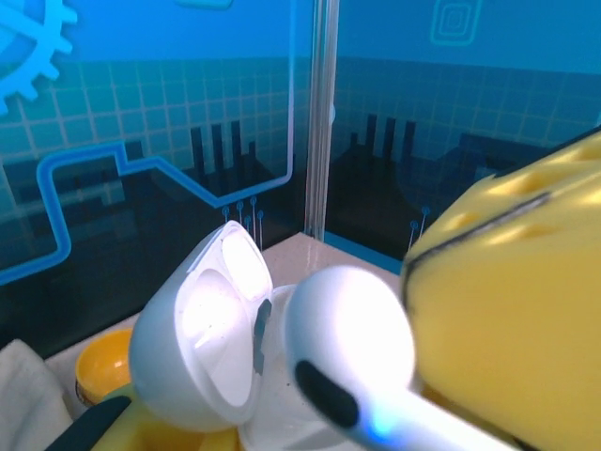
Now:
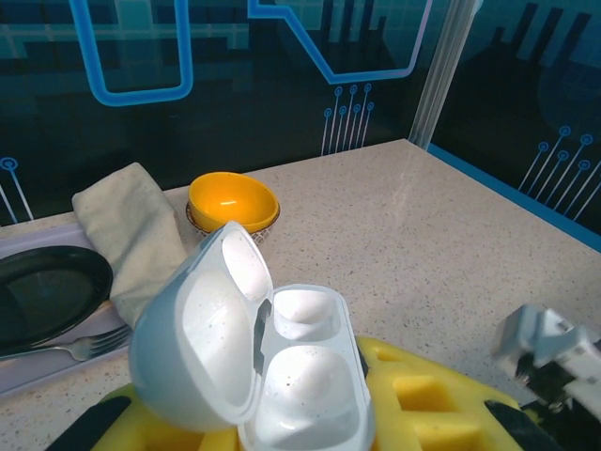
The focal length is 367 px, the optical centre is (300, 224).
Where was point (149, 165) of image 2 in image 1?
[35, 336]
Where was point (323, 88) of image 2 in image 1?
[210, 212]
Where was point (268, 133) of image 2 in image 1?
[163, 266]
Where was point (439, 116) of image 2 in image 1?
[326, 206]
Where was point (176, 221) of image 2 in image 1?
[66, 404]
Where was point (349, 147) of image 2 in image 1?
hidden
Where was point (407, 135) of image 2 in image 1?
[302, 228]
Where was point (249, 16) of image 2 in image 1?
[120, 173]
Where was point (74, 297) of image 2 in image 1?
out of view
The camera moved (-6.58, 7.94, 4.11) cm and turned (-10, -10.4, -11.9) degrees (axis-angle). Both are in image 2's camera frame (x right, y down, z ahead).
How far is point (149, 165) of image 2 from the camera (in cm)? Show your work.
Match in image 1: (35, 336)
Lens distortion: small
Corrected for the turn = (35, 336) rotated by (10, 10.4, 11.9) degrees = (121, 218)
Disparity in y = 218 - 165 = 53 px
Pixels from centre = 218 - 224 = -6 px
Depth = (focal length * move down - pixels from centre * move ahead) / disparity = (367 * 7.94 - (-6) * 4.11) / 53 = (2913.98 - (-24.66)) / 53 = 2938.64 / 53 = 55.4 cm
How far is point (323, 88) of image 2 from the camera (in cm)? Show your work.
Match in image 1: (210, 212)
Lens distortion: small
Corrected for the turn = (210, 212) rotated by (10, 10.4, 11.9) degrees = (288, 137)
Disparity in y = 137 - 88 = 49 px
Pixels from centre = 137 - 224 = -87 px
Depth = (focal length * move down - pixels from centre * move ahead) / disparity = (367 * 7.94 - (-87) * 4.11) / 49 = (2913.98 - (-357.57)) / 49 = 3271.55 / 49 = 66.8 cm
